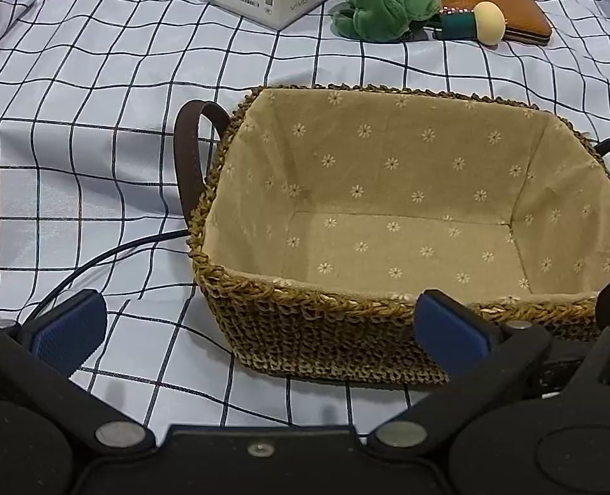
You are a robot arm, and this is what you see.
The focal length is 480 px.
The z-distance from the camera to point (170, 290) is 0.281 meters.
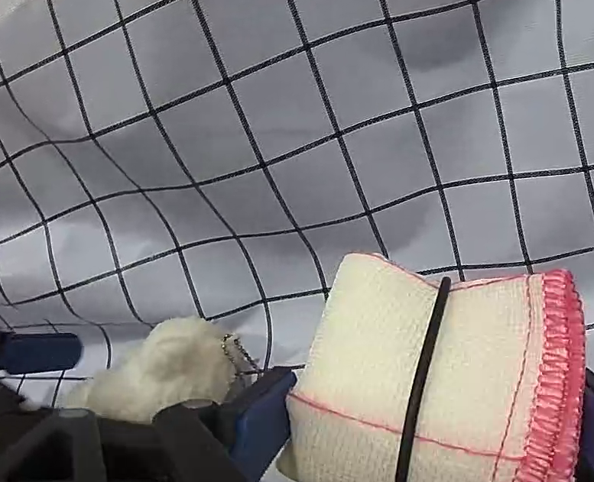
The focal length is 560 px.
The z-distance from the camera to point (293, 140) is 0.243 meters.
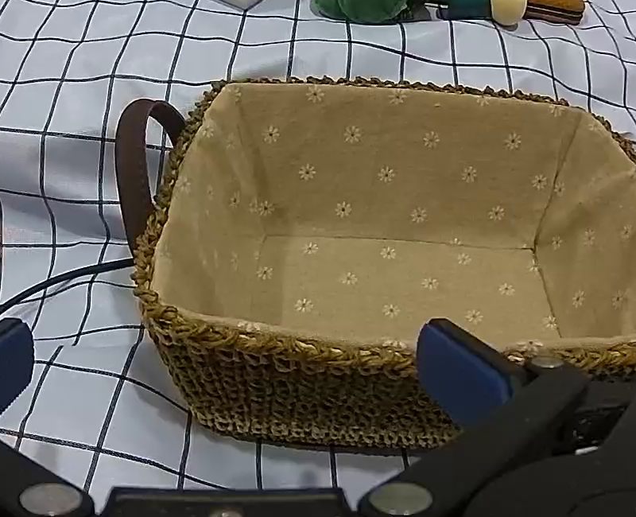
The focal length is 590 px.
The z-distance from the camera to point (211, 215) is 0.281 meters.
